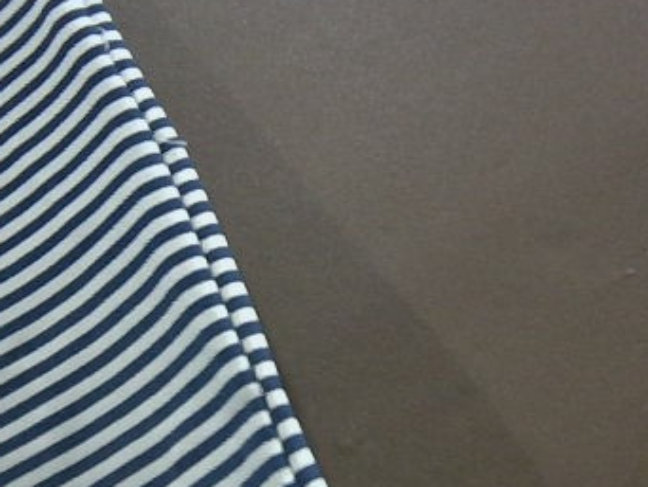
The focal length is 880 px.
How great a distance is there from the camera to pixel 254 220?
21.4 cm

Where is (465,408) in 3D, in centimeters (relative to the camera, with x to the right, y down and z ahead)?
(3.2, 3.7, 19.6)

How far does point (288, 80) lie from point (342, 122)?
0.02 m

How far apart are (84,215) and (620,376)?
12.8 cm

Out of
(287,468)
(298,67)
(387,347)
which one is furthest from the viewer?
(298,67)

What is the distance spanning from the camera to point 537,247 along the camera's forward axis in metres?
0.20

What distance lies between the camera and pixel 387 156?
214mm

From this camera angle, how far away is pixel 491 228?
206 mm

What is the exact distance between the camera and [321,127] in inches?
8.58

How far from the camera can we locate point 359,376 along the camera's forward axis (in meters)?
0.20

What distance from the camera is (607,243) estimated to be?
201mm

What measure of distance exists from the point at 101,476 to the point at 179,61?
10.5cm

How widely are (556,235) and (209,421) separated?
0.09 m

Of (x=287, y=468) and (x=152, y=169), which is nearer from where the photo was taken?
(x=287, y=468)

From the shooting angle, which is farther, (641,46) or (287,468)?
(641,46)

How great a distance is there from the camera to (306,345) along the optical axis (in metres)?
0.20

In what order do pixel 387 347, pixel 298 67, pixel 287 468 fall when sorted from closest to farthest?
pixel 287 468 < pixel 387 347 < pixel 298 67

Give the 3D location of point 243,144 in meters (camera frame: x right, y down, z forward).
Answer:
(-0.020, -0.024, 0.220)

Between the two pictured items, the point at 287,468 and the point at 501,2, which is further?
the point at 501,2

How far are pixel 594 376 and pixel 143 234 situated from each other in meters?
0.11

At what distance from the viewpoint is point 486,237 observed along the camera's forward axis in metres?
0.20

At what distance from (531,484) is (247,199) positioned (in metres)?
0.09

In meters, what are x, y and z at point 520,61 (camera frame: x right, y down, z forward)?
(0.048, -0.045, 0.216)
